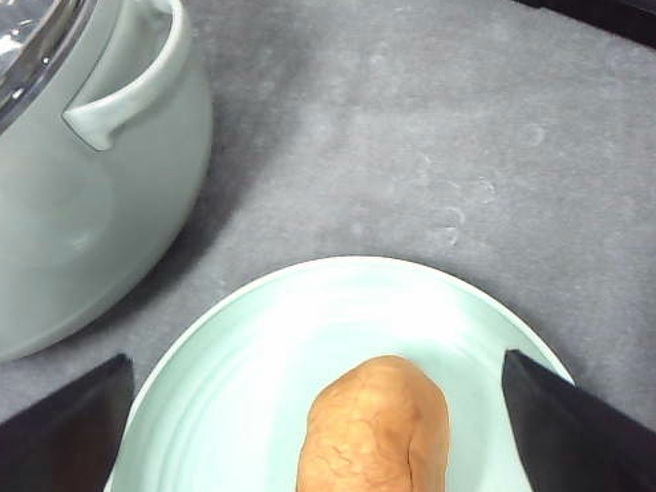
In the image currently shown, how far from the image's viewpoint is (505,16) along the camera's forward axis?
36.1 cm

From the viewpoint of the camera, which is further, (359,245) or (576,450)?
(359,245)

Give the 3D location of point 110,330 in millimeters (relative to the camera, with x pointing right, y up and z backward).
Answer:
(-116, -45, -323)

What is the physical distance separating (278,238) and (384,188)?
6.4cm

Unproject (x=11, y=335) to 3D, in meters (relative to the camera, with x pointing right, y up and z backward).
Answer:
(-0.145, -0.041, -0.276)

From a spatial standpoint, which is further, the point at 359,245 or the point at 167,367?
the point at 359,245

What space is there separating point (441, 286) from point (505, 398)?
5.59 inches

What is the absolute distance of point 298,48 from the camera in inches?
15.32

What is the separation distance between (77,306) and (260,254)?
0.309 feet

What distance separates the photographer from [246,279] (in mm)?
318

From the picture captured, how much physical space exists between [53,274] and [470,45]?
26.1cm

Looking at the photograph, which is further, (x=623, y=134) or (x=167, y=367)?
(x=623, y=134)

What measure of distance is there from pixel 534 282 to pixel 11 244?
0.227 m

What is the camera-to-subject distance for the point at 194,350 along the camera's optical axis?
28.1cm

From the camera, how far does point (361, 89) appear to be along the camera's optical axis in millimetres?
360

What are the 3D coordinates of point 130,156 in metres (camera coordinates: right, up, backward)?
(-0.086, 0.039, -0.261)

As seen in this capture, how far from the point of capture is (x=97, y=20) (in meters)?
0.239

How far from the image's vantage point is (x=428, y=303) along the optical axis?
274 millimetres

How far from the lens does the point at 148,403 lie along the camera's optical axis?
0.270m

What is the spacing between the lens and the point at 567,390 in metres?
0.108

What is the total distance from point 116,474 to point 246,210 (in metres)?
0.148

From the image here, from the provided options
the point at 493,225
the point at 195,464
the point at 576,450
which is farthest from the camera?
the point at 493,225

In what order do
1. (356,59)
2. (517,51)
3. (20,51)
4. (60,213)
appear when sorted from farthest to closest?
1. (356,59)
2. (517,51)
3. (60,213)
4. (20,51)
